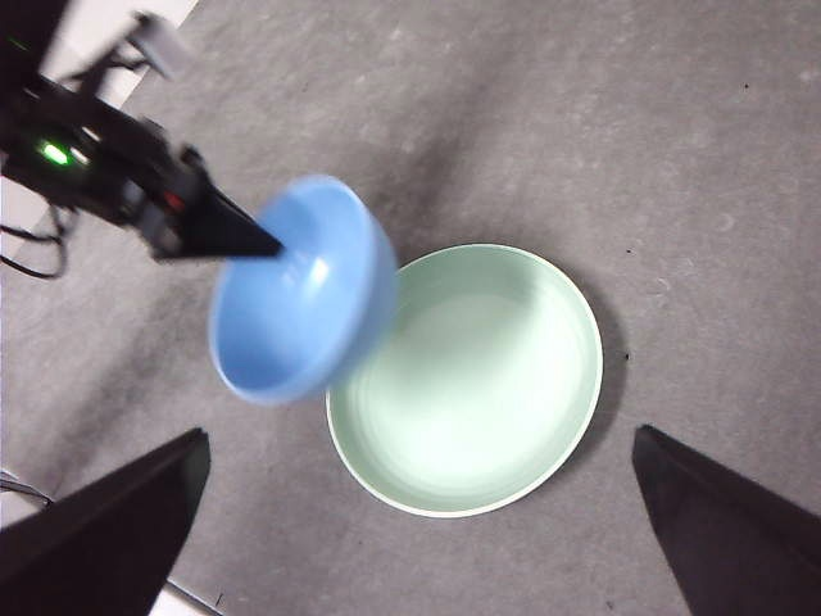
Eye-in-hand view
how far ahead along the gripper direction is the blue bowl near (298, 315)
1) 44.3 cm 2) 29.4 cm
2)

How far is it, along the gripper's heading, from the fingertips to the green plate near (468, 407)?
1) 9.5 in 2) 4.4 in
1)

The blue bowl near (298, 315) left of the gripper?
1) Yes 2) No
1)

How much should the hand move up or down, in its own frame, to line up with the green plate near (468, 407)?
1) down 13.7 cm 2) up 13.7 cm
1)

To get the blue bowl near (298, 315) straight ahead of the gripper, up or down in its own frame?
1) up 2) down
2)

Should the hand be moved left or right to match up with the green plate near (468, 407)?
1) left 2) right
2)

